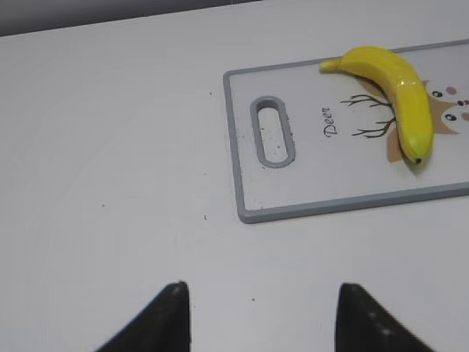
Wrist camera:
[request] Which direction along each gripper axis, and how far, to get the fingertips on the banana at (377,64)?
[reply] Right 134 millimeters, up 43 millimeters, forward 420 millimeters
